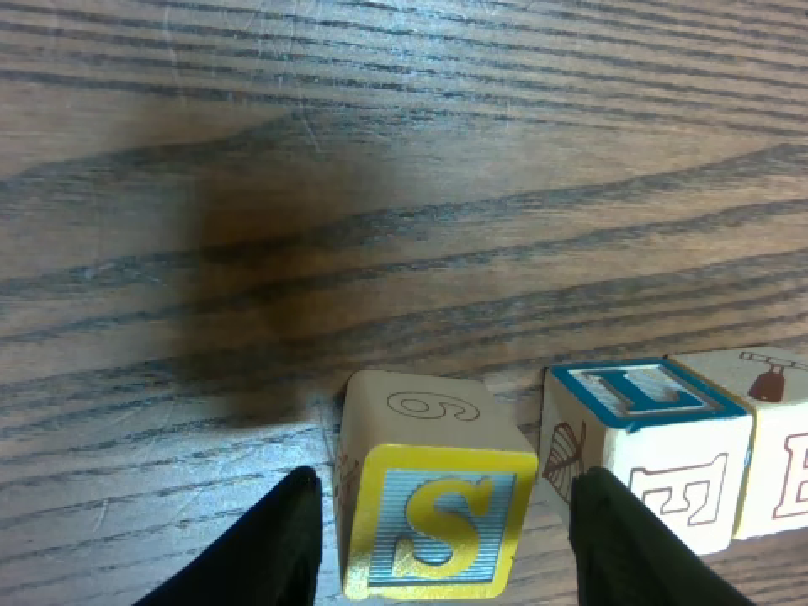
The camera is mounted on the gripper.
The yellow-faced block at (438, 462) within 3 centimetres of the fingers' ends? Yes.
